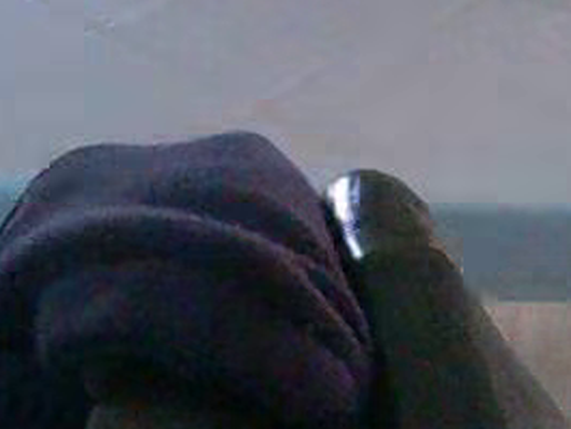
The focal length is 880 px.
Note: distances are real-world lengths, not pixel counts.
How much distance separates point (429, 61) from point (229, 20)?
0.294ft

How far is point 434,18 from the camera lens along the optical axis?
0.436 metres

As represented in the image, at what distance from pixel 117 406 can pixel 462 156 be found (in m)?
0.253

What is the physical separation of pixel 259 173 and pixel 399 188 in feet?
0.072

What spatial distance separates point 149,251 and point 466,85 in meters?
0.314

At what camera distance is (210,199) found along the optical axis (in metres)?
0.070

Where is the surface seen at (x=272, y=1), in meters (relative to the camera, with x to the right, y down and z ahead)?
(-0.007, -0.104, 0.419)

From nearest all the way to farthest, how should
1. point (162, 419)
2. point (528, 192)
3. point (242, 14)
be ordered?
point (162, 419) → point (528, 192) → point (242, 14)

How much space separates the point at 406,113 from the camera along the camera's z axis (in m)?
0.326

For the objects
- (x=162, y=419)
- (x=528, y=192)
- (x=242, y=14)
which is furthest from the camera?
(x=242, y=14)

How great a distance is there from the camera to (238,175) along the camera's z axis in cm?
7.3

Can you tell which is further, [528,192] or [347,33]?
[347,33]

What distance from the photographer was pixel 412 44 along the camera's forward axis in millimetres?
397

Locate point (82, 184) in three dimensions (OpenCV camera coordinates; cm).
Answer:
(-1.9, -0.3, 8.0)

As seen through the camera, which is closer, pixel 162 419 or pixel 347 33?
pixel 162 419

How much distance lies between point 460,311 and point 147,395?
0.026 metres

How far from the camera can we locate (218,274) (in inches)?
2.46

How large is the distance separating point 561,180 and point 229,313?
0.259m

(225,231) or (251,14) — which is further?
(251,14)

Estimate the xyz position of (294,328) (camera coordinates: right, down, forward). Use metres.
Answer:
(0.000, 0.008, 0.062)

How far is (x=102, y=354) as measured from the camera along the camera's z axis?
0.201 ft

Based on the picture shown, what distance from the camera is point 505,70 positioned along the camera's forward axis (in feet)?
1.260

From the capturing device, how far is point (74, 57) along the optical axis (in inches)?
12.46
